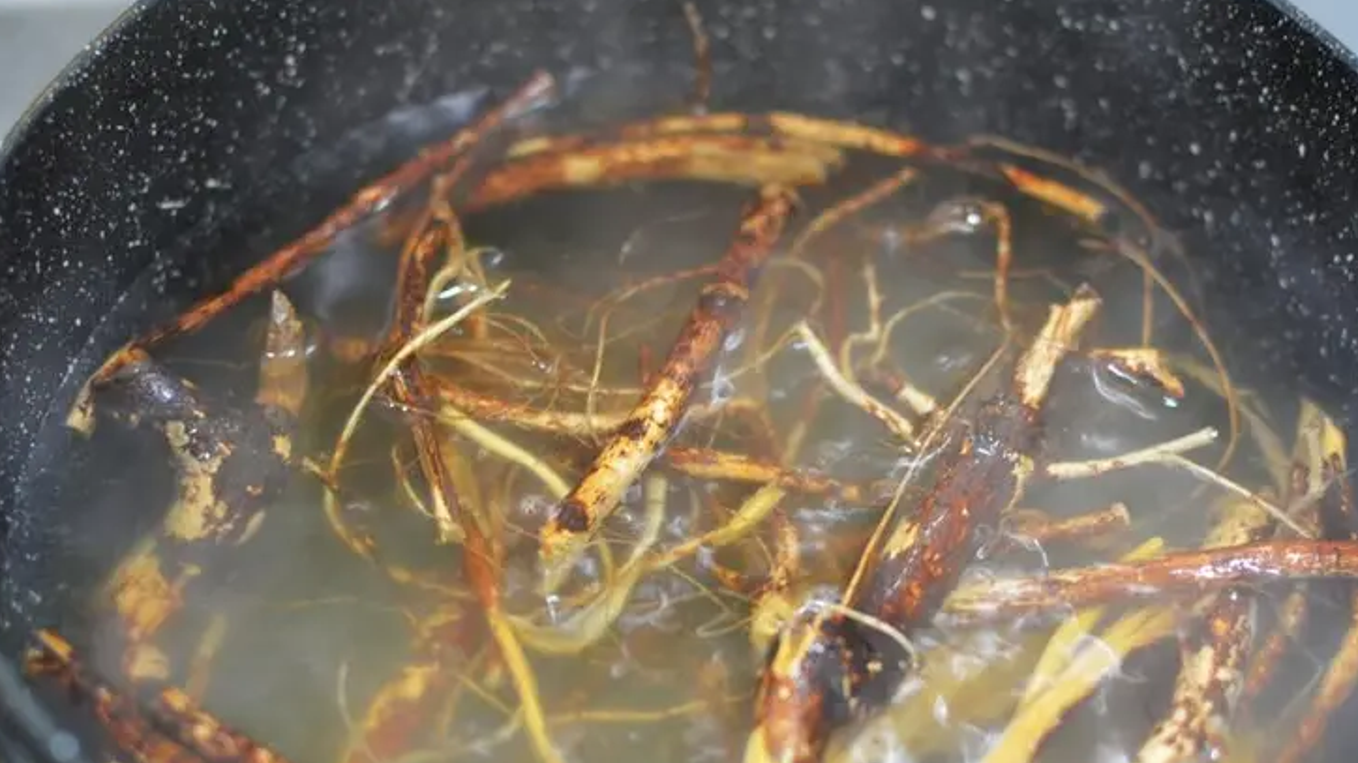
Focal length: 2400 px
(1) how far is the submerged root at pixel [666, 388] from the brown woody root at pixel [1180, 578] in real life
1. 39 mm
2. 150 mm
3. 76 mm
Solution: 3
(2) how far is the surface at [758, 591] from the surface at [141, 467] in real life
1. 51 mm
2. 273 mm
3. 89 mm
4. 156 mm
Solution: 3
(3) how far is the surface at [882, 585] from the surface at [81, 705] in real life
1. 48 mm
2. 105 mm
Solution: 2
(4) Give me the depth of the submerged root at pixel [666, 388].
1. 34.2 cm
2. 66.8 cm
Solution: 1
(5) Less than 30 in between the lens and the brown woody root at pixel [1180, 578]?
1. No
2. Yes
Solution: 2
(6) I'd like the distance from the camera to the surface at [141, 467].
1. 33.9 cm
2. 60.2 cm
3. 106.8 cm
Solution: 1
